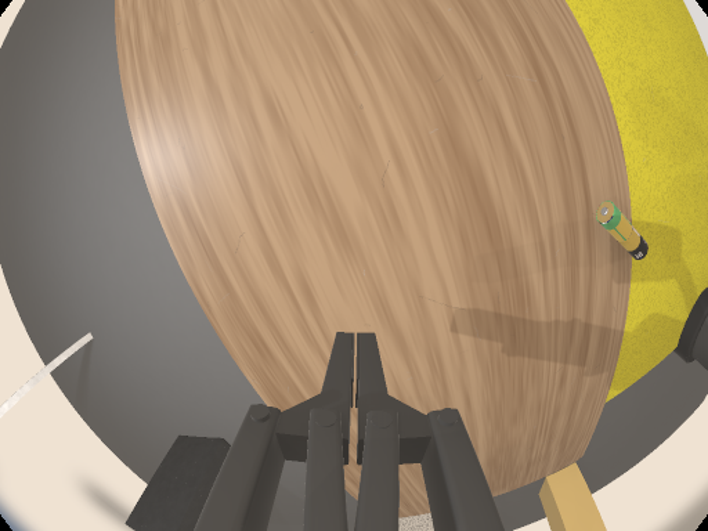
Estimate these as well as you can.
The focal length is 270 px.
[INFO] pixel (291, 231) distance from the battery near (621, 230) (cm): 18
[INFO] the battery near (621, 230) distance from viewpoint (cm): 9
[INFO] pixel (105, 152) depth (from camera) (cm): 75
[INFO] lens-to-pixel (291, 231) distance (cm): 12
